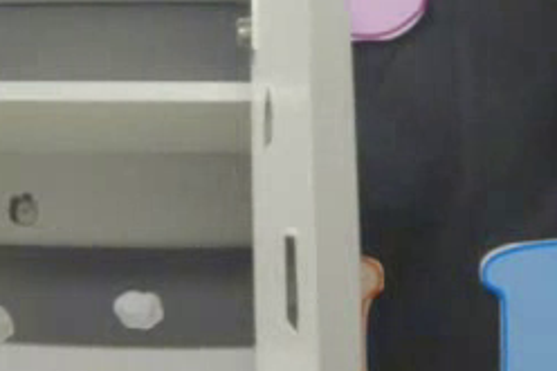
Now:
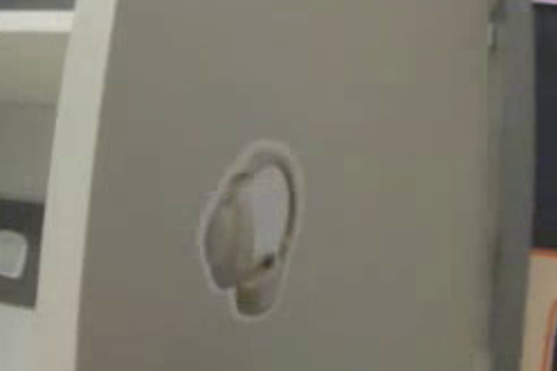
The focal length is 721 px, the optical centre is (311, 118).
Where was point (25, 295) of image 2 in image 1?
out of view
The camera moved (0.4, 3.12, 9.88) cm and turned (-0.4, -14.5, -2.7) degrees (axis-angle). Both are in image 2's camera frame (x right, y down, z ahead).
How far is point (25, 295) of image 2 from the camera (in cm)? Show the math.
Same point in image 1: out of view, so can't triangulate
Estimated depth ≈ 67.8 cm
